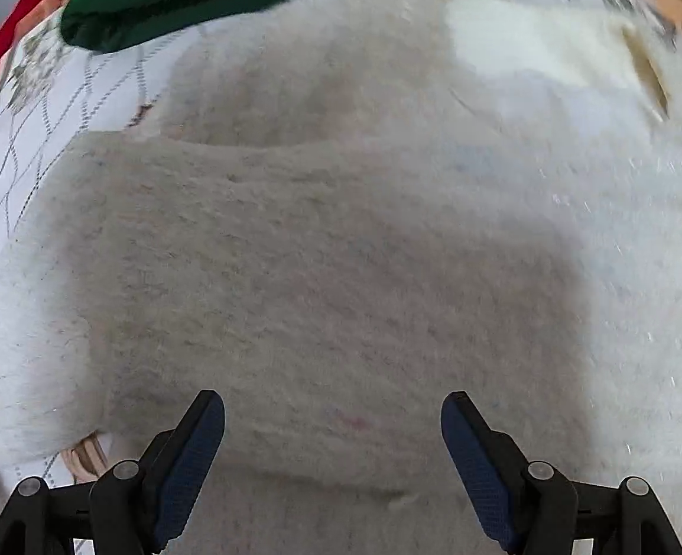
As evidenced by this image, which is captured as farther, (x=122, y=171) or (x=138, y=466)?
(x=122, y=171)

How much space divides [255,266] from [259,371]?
0.037m

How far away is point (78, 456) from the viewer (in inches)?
4.53

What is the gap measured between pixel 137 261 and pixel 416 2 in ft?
0.568

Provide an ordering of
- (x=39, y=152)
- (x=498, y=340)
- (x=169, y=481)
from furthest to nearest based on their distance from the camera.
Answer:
(x=39, y=152), (x=498, y=340), (x=169, y=481)

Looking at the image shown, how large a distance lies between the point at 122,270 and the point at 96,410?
61 millimetres

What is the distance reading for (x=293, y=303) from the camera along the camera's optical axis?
12.3 cm

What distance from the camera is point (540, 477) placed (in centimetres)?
6.4

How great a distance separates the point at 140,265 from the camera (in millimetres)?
131

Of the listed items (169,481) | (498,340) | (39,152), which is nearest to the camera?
(169,481)

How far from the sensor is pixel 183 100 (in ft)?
0.466

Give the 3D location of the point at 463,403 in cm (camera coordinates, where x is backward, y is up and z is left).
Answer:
(-9.5, -3.5, -3.5)

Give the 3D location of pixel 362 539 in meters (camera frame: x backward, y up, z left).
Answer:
(-0.107, -0.095, -0.008)

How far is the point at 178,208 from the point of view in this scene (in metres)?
0.134

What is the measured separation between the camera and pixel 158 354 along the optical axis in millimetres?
124

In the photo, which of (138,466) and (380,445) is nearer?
(138,466)

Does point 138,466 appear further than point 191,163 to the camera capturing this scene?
No

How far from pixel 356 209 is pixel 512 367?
75 mm

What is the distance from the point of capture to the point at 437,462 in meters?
0.107

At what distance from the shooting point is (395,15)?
0.135 meters

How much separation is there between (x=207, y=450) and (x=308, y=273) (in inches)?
2.61

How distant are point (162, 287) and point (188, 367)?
3.3cm

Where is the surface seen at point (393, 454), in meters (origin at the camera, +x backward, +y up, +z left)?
(-0.110, -0.058, -0.018)
